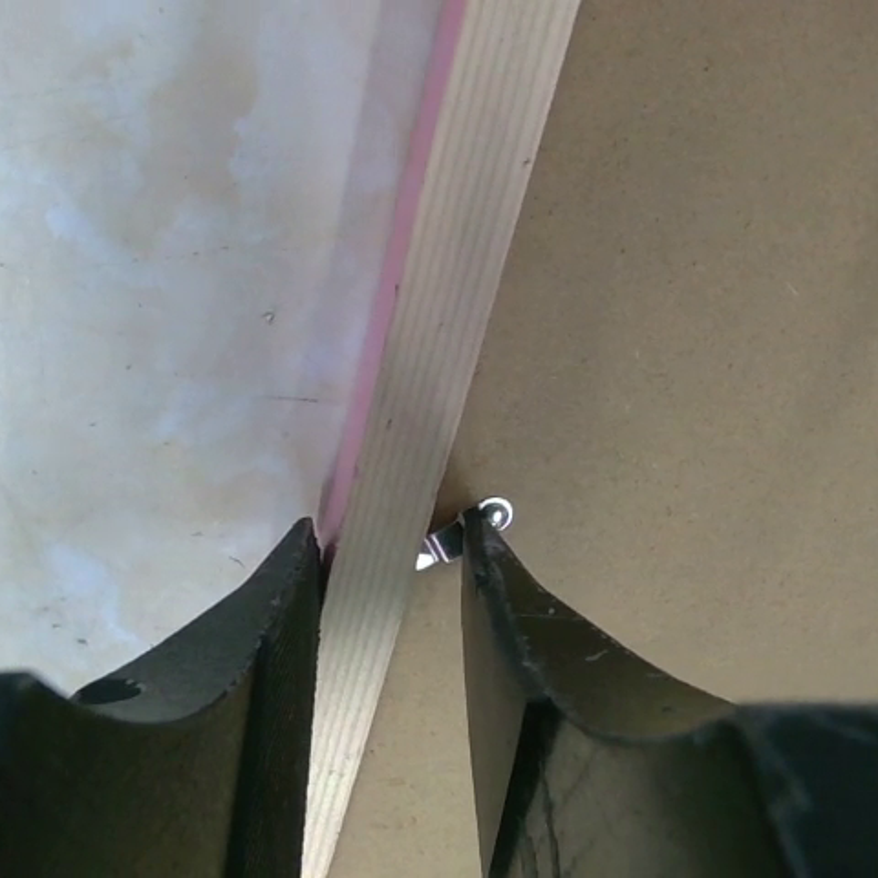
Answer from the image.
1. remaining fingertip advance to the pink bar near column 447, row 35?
4.4 cm from the fingertips.
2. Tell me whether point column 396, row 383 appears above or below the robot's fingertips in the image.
Point column 396, row 383 appears above the robot's fingertips in the image.
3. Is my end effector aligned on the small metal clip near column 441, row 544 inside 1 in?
yep
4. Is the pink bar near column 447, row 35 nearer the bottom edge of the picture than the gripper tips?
Nope.
